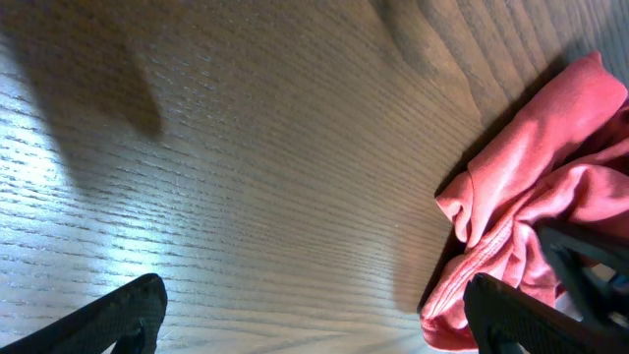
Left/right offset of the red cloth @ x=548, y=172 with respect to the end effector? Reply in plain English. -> Best guess: 15.1 centimeters to the right.
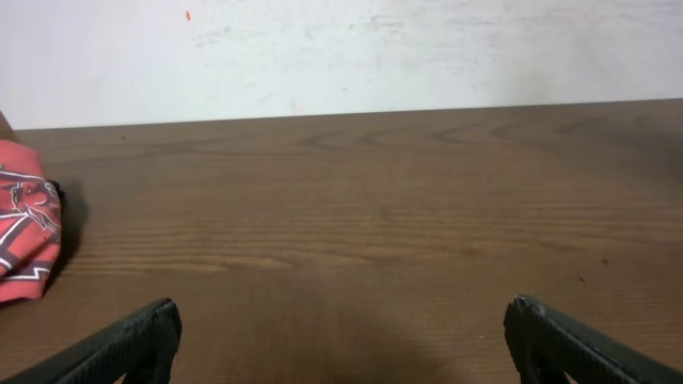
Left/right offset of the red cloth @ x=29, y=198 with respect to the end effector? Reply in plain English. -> Best guess: 29.8 centimeters to the left.
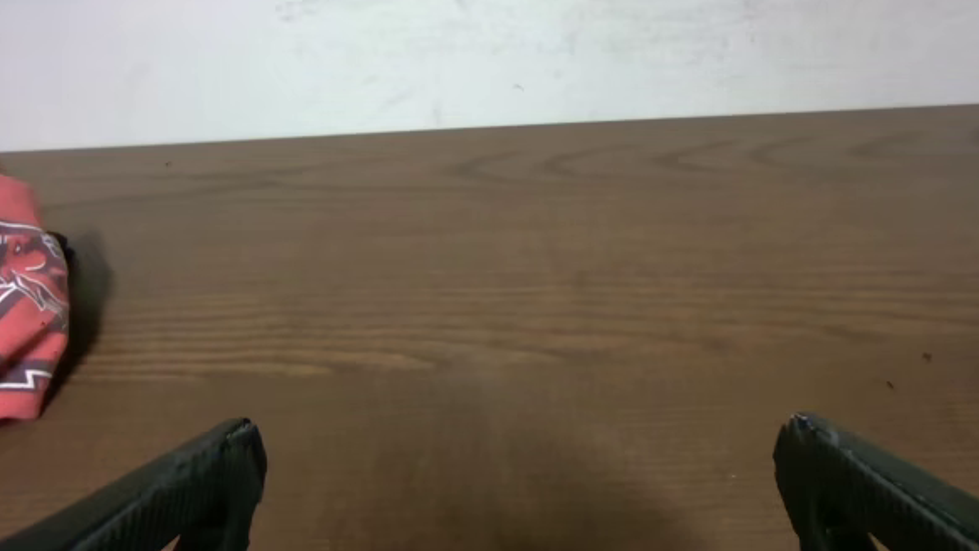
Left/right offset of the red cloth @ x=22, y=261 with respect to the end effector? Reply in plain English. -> Best guess: 30.0 centimeters to the left.
